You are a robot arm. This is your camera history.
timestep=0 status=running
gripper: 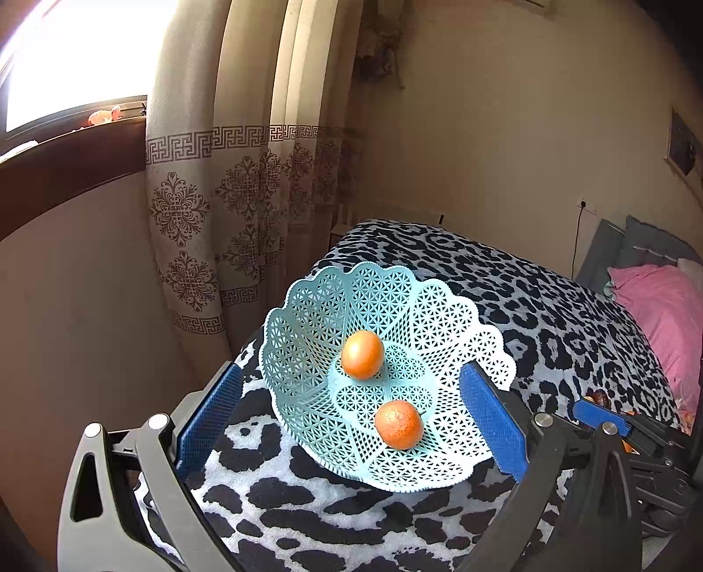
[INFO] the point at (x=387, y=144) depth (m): 1.451
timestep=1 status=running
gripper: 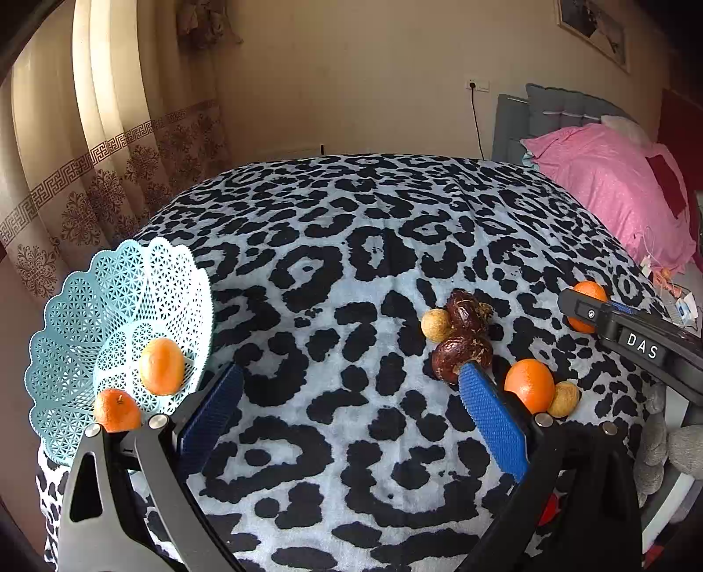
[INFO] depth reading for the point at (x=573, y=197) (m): 0.368
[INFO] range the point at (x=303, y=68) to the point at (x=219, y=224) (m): 1.358
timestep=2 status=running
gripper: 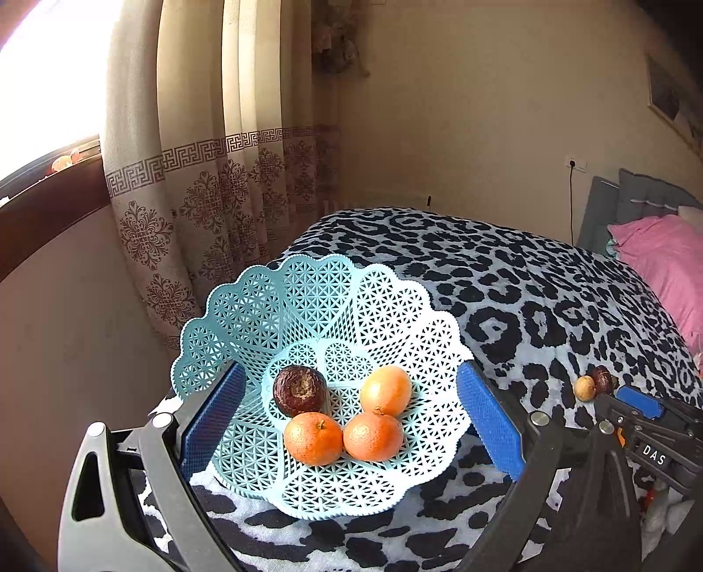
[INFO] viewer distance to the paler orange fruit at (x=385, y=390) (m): 0.178
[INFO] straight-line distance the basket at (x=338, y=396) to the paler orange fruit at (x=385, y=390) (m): 0.046
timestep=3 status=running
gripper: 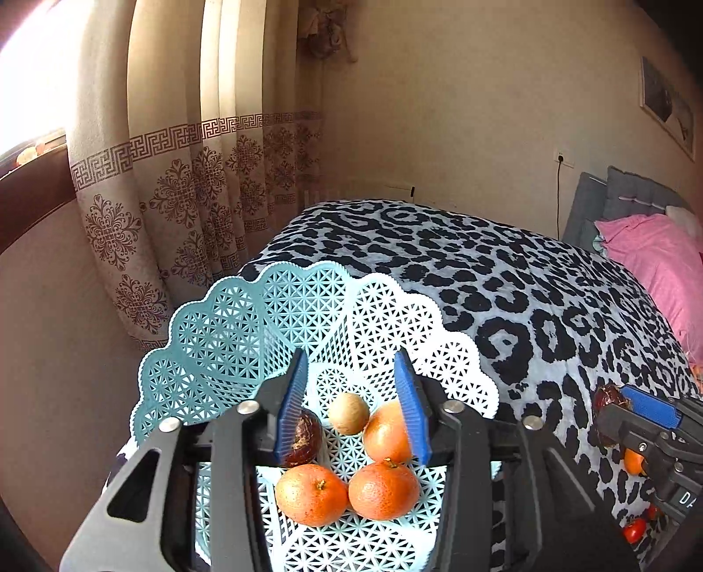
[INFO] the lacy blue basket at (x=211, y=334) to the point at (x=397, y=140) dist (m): 1.515
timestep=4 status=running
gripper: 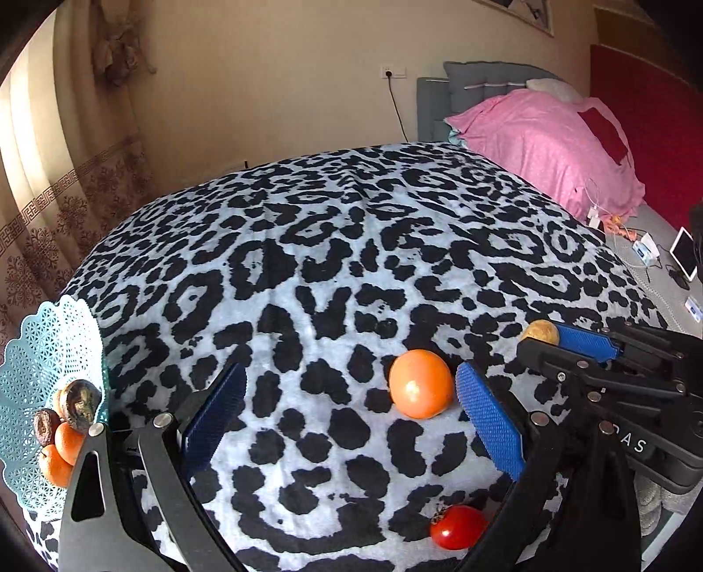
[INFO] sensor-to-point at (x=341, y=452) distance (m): 0.134
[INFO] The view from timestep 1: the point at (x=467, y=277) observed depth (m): 0.237
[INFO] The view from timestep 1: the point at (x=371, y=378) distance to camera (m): 0.177
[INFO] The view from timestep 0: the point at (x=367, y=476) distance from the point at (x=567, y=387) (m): 0.287
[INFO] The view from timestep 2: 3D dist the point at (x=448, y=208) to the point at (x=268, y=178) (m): 1.099
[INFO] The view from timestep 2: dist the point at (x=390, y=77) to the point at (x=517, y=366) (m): 1.588
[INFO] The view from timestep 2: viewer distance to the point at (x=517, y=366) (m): 0.221
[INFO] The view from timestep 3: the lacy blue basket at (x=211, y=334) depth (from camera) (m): 0.170
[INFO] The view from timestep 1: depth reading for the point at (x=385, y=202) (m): 0.330
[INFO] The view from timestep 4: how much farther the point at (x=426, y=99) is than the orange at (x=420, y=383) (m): 1.198
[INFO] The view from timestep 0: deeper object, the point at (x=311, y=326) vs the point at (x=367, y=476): point at (x=311, y=326)
